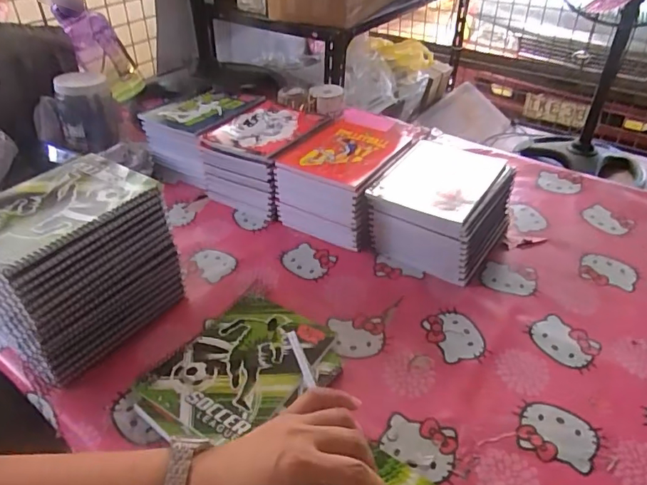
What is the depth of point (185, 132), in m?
0.95
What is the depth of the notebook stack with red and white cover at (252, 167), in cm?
92.7
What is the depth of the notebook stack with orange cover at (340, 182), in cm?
85.9
